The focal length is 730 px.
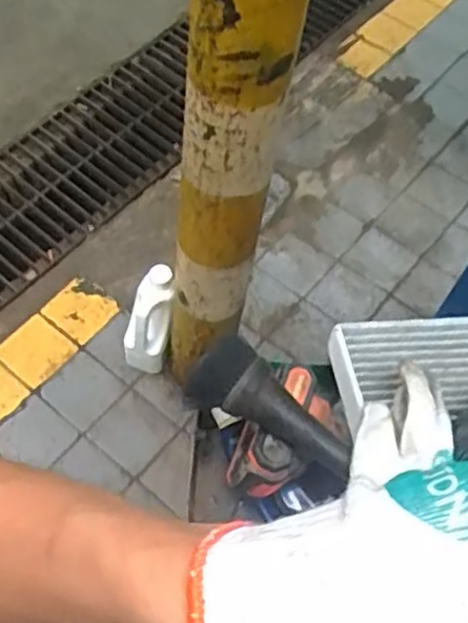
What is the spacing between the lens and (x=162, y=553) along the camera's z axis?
0.873 ft

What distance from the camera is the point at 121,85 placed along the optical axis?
232.1 cm

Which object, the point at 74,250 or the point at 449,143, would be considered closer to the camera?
the point at 74,250

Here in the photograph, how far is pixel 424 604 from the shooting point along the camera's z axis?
21.4 cm

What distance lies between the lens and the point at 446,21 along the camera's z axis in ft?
8.496

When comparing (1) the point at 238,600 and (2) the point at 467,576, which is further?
(1) the point at 238,600

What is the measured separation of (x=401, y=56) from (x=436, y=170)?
48.3 cm

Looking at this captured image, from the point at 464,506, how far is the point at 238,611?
7.7 centimetres

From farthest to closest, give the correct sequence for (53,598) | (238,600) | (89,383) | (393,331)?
(89,383) → (393,331) → (53,598) → (238,600)

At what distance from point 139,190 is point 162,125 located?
262mm

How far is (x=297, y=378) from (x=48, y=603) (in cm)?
35.0

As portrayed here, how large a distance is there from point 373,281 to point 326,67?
0.884 metres

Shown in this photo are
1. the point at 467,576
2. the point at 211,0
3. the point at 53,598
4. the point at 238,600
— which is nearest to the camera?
the point at 467,576

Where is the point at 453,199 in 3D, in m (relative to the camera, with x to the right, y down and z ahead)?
(0.629, -0.327, 2.218)

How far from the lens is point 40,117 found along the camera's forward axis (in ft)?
7.154

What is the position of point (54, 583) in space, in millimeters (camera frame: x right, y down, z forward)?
(-74, 112, 295)

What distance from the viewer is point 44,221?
204.2cm

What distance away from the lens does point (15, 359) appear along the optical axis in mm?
1719

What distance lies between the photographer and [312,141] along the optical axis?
2.210 meters

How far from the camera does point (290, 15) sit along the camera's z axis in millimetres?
852

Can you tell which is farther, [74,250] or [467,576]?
[74,250]

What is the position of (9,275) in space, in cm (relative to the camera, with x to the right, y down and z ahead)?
(-60.3, -9.8, 192.3)

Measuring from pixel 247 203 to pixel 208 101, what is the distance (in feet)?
0.732
